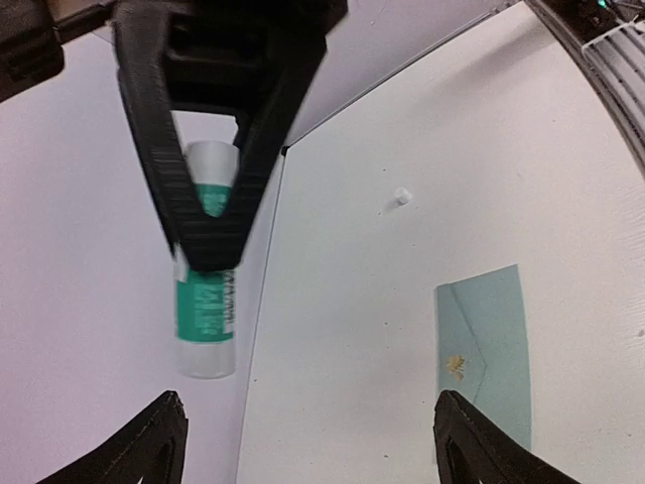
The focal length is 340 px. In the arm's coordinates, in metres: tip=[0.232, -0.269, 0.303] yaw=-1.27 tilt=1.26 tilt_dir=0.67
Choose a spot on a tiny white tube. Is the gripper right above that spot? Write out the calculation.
Tiny white tube: at (209, 321)
Going straight down, the gripper lands at: (541, 414)
Gap right in the image ≈ -0.009 m
Gap up in the image ≈ 0.024 m
Image right, in the arm's axes = (cos(yaw), sin(yaw)) = (cos(-1.27), sin(-1.27)) = (0.296, -0.955)
Image up, in the arm's axes = (-sin(yaw), cos(yaw)) = (0.955, 0.296)
Move = gap right × image right + gap up × image up = -0.009 × (0.296, -0.955) + 0.024 × (0.955, 0.296) = (0.020, 0.016) m
Goal = tip + move = (0.232, -0.269) + (0.020, 0.016) = (0.252, -0.253) m
Distance to move = √(0.020² + 0.016²) = 0.026 m
Lined up (within 0.02 m)? 0.026 ≥ 0.02, so no
